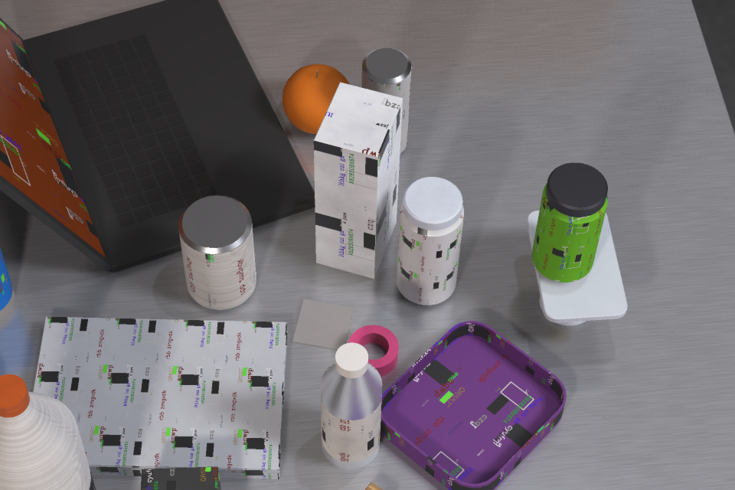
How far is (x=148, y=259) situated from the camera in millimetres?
1615

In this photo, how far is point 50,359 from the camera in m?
1.52

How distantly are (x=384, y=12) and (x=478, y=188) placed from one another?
11.45 inches

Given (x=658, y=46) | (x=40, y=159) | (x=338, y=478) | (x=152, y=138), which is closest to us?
(x=338, y=478)

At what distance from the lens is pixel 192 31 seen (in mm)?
1803

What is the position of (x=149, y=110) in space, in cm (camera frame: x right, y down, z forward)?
(-25.0, -15.4, 172.8)

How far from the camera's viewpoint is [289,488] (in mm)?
1465

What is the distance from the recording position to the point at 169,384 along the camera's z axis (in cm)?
150.9

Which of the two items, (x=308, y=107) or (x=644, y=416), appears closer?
(x=644, y=416)

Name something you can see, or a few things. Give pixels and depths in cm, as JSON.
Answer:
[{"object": "tile", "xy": [323, 325], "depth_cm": 157.3}, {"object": "box", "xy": [357, 178], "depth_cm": 148.0}]

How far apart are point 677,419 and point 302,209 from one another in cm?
46.1

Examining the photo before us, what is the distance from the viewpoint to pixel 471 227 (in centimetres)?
165.4

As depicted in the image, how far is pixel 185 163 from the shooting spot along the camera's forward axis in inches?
66.31

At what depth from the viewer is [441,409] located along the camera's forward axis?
1516 millimetres

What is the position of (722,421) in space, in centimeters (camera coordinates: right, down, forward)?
(35.8, 17.8, 151.6)

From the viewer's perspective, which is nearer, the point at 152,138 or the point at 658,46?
the point at 152,138

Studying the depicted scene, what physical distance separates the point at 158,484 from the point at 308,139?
0.50 m

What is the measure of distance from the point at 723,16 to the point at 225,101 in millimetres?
1383
